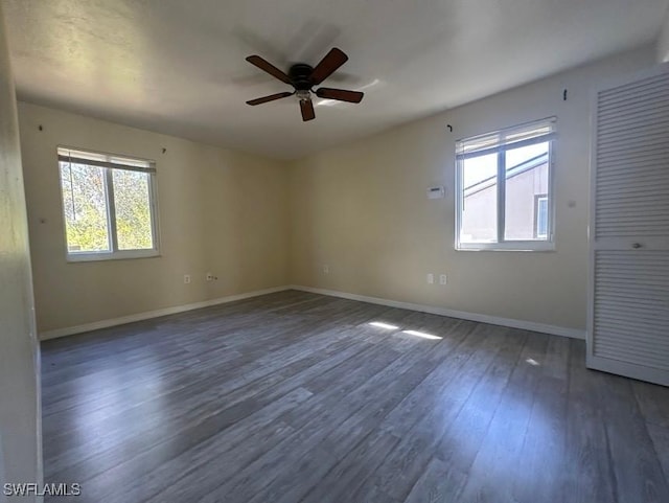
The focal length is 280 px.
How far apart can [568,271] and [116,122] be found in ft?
17.7

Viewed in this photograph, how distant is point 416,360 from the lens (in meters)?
2.43

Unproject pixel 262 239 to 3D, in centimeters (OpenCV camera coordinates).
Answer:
(-133, -21, 531)

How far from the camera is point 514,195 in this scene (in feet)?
10.3

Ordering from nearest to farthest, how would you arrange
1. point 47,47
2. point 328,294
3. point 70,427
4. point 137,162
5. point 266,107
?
point 70,427
point 47,47
point 266,107
point 137,162
point 328,294

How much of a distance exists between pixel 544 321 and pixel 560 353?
563 millimetres

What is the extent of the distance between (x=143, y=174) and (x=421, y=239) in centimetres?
390

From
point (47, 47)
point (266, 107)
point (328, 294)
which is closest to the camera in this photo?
point (47, 47)

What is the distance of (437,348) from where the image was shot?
2.66 meters

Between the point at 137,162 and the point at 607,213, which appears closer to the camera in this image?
the point at 607,213

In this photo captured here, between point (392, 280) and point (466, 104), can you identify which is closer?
point (466, 104)

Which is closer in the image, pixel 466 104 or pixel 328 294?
pixel 466 104

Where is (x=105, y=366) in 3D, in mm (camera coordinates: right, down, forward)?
(-1980, 992, 2459)

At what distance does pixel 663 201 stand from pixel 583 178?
2.89 feet

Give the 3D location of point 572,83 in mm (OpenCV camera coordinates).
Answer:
(2257, -1598, 2705)

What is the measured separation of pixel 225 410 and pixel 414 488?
3.89 ft

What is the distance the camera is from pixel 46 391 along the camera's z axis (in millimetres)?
2057

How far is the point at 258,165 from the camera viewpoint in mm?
5176

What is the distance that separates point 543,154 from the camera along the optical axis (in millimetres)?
2934

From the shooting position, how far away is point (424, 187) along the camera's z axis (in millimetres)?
3773

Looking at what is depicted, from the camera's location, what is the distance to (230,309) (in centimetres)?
429

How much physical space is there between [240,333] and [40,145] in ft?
9.74

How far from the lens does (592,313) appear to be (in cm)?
217
